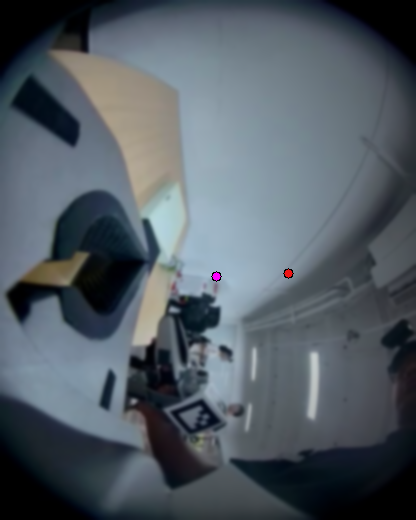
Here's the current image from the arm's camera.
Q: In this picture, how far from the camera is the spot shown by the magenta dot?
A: Around 210 centimetres
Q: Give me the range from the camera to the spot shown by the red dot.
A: Around 179 centimetres
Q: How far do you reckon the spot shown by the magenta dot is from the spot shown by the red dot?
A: Around 120 centimetres
